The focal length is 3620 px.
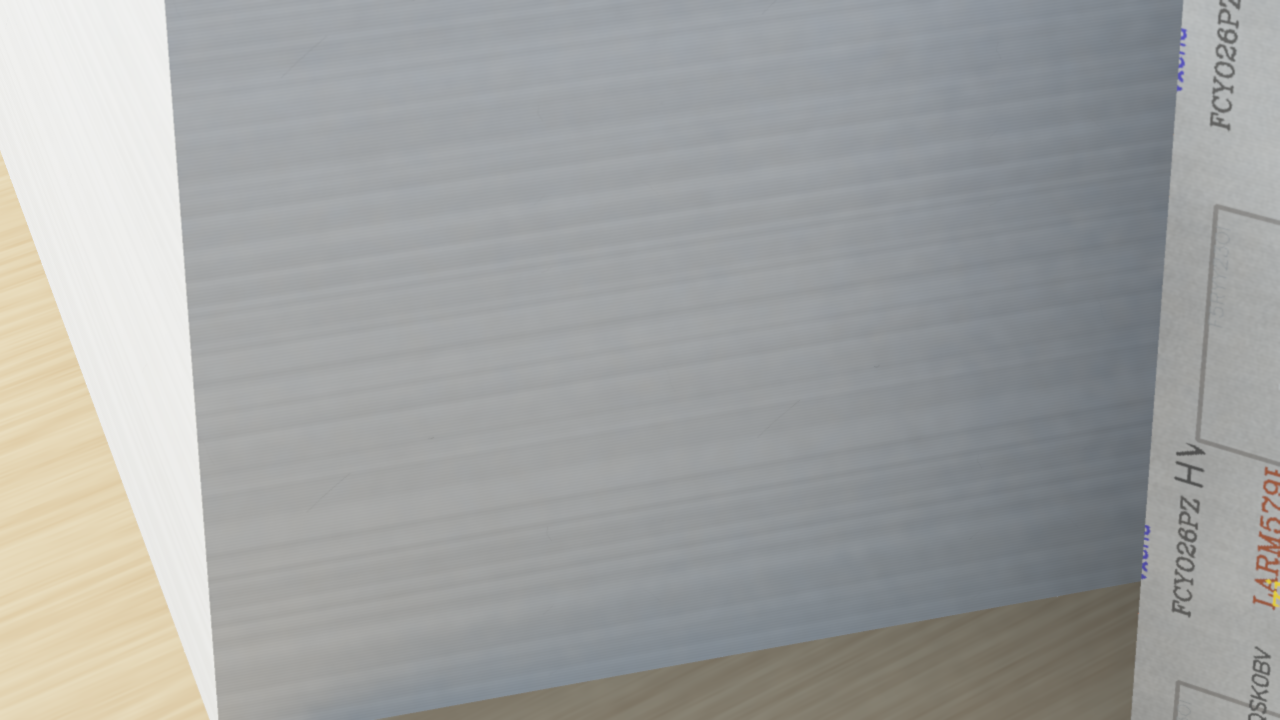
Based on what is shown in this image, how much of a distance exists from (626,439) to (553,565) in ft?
0.09

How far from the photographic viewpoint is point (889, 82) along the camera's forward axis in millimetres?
646

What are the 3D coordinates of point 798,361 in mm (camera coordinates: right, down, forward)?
(29, 0, 668)

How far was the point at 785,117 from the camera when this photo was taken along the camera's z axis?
0.64 m

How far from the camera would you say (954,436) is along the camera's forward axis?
68.7cm

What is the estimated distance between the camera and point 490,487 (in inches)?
26.00

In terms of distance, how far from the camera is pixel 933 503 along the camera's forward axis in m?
0.69

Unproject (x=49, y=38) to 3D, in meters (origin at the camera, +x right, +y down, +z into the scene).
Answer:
(-0.124, -0.067, 0.758)

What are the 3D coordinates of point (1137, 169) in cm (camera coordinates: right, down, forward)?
(9.2, -3.5, 67.1)

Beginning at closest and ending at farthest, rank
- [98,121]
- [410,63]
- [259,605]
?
[410,63] → [259,605] → [98,121]

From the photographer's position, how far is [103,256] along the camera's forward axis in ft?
2.38

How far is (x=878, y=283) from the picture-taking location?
2.183 feet

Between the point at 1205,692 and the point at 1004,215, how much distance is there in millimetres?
96

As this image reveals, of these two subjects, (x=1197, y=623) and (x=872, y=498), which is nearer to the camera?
(x=1197, y=623)

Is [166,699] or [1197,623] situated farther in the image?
[166,699]

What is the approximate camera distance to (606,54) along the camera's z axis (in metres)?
0.63

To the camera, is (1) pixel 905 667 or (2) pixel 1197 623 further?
(1) pixel 905 667

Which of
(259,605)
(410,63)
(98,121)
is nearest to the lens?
(410,63)

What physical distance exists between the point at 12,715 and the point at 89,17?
0.13 m

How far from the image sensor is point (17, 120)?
84.3cm

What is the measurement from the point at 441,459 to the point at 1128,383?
0.446 ft

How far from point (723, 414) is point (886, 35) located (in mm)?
78

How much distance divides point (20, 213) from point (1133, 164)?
0.31 m
